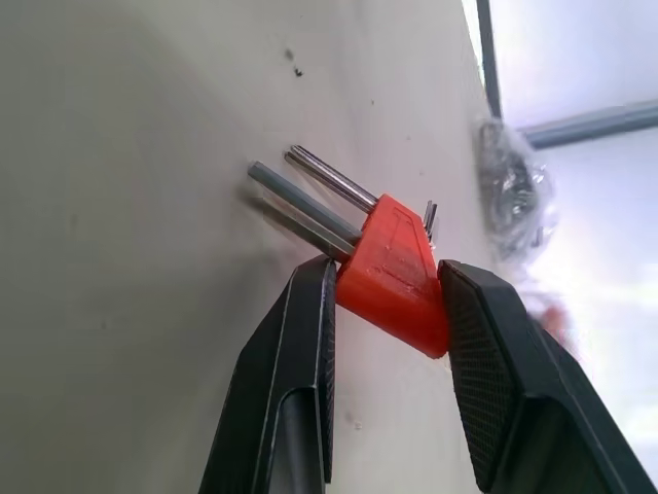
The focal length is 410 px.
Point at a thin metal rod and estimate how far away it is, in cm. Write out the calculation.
Location: (259, 172)
Opposite edges: (250, 166), (358, 240)
Apparent span = sqrt((358 - 250)^2 + (240 - 166)^2) = 131 px
Actual span: about 3.3 cm
Depth = focal length * actual span / apparent span = 410 * 3.3 / 131 = 10.3 cm
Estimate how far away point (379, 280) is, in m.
0.088
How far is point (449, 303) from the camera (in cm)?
8.8
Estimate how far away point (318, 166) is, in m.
0.117
